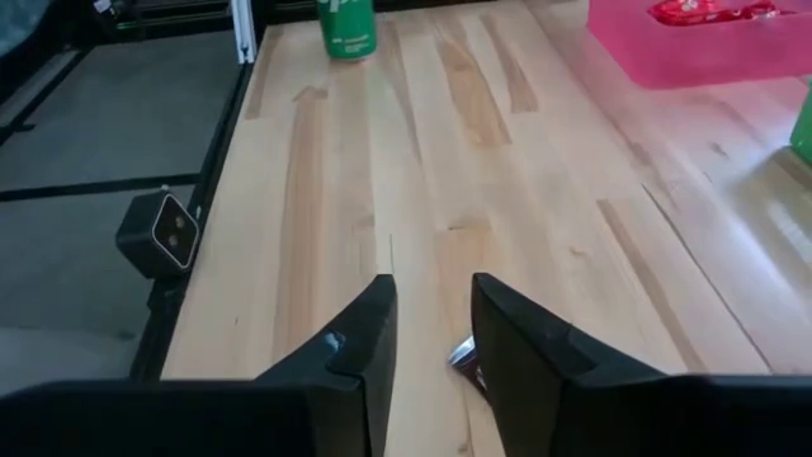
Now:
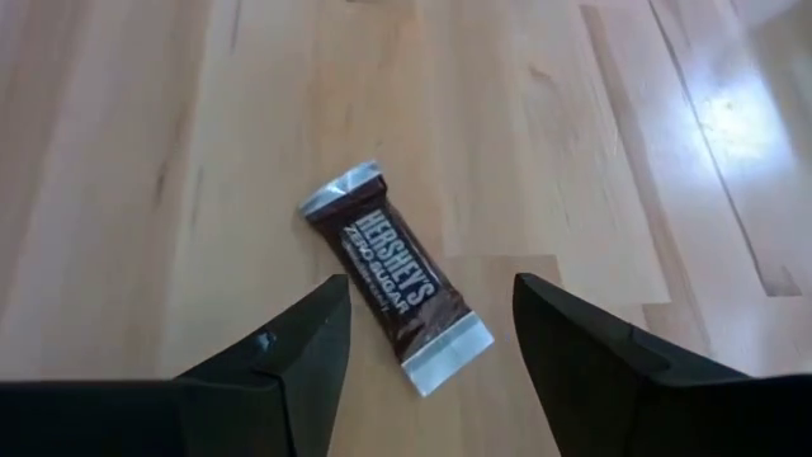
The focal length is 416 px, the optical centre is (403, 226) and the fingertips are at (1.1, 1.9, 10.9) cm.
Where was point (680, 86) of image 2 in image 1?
[686, 252]
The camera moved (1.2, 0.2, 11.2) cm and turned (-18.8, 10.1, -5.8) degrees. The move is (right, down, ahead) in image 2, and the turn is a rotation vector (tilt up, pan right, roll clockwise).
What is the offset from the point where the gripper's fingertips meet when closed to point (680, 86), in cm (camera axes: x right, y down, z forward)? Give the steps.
In image 1: (686, 252)
Lens distortion: small
Corrected for the turn = (686, 252) rotated by (18.8, -10.1, 5.8) degrees = (597, 140)
Shift in x = 597 - 680 = -83 px
Pixels from centre = 597 - 403 = 194 px
Depth = (focal length * move right - pixels from centre * move ahead) / shift = (416 * 1.2 - 194 * 11.2) / (-83) = (499.2 - 2172.8) / (-83) = -1673.6 / (-83) = 20.2 cm
Right of the camera ≈ 13.7 cm
Down from the camera ≈ -6.8 cm
Offset = (right, down, depth) - fingertips = (13.7, -6.8, 20.2) - (1.1, 1.9, 10.9) = (12.6, -8.7, 9.3) cm
Between the fingers? no
